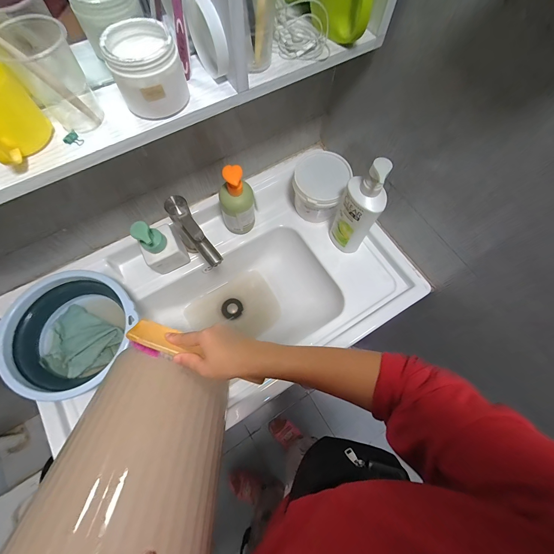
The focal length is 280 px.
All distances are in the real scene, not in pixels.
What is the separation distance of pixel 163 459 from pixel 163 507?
4.4cm

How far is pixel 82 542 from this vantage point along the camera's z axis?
0.263m

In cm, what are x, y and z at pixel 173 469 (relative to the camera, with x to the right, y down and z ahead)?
(-12.0, 22.4, 32.7)

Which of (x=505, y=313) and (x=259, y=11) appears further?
(x=505, y=313)

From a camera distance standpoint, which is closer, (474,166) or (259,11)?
(259,11)

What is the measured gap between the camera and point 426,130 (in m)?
0.498

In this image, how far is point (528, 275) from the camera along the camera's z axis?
0.435 m

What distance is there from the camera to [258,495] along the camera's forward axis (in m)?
1.054

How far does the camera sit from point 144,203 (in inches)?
23.38

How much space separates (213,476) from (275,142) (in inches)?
25.79

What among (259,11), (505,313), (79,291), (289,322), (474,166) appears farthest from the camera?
(289,322)

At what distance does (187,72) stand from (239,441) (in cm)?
123.0

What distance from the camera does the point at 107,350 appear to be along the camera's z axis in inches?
22.92

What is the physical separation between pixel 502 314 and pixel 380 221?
0.306 metres

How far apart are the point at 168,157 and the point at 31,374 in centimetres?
48.5

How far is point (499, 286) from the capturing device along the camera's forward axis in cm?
48.8

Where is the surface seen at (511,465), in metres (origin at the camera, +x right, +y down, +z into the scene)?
(0.184, 0.148, 0.221)

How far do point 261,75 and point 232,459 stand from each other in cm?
123.7

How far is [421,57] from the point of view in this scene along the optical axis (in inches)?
16.63

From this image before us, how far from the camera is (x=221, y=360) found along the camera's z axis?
36.2 centimetres

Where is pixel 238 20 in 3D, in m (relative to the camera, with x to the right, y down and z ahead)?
(-0.041, -0.273, 0.300)

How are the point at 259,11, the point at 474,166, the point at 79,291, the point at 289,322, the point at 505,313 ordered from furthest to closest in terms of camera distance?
the point at 289,322 → the point at 79,291 → the point at 505,313 → the point at 474,166 → the point at 259,11

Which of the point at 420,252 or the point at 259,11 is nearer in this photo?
the point at 259,11
